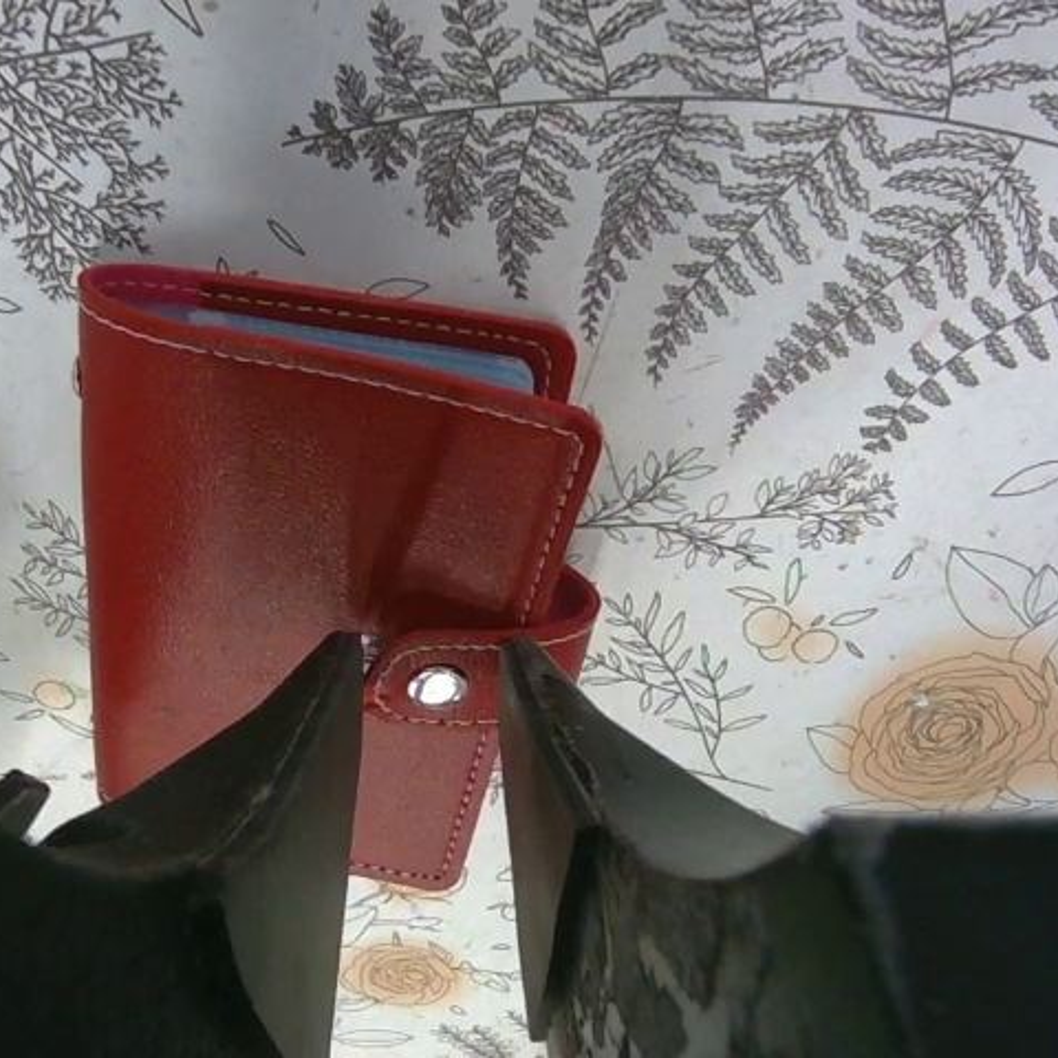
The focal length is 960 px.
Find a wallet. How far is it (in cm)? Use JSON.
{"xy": [344, 446], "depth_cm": 13.6}
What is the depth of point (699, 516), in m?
0.164
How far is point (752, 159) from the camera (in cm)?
13.2
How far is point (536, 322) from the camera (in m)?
0.144
